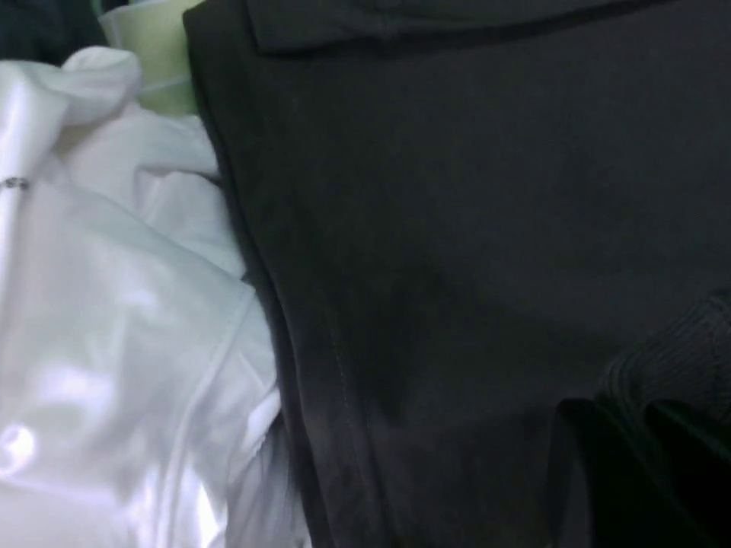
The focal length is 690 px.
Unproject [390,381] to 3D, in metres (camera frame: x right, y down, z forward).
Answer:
(0.008, 0.036, 0.231)

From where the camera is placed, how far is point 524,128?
0.855 feet

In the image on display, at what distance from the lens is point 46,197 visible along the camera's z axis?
7.49 inches

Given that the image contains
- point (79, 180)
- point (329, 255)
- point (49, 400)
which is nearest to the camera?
point (49, 400)

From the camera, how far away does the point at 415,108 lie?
0.884 feet

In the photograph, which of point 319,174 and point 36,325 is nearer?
point 36,325

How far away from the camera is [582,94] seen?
26.0 cm

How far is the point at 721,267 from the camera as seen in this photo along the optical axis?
0.783ft

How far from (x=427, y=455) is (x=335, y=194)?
10.2 cm

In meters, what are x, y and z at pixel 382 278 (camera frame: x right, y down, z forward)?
(0.006, 0.002, 0.252)

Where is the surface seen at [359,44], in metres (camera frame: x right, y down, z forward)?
(-0.003, -0.092, 0.277)

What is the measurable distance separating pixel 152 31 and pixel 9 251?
0.14 metres

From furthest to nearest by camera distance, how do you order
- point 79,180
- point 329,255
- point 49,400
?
point 329,255 → point 79,180 → point 49,400

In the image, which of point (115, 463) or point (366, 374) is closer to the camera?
point (115, 463)

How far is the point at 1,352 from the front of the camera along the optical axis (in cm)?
17.3

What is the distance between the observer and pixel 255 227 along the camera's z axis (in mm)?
240

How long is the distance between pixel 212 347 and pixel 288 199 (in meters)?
0.07

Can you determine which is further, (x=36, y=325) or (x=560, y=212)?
(x=560, y=212)

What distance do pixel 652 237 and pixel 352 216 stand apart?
0.351 ft

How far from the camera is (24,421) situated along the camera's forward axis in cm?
17.2

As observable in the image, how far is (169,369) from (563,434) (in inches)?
4.72

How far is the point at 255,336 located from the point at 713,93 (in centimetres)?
18.6

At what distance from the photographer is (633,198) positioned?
0.822 feet
